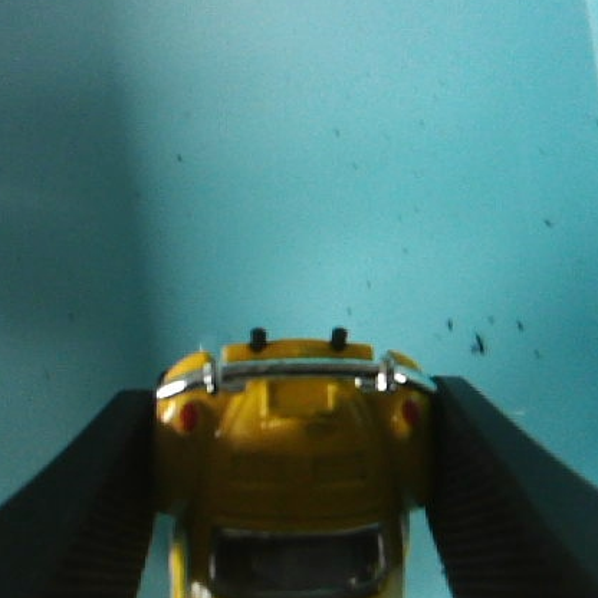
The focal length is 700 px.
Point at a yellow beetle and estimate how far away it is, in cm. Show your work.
Pixel: (291, 453)
Endpoints: (155, 476), (429, 476)
Size in pixels = 429 - 155 = 274 px
Actual size ≈ 4.0 cm
Depth = focal length · actual size / size in pixels = 700 · 4.0 / 274 = 10.2 cm
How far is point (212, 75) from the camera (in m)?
0.200
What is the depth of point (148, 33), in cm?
20.2
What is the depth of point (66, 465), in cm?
8.8
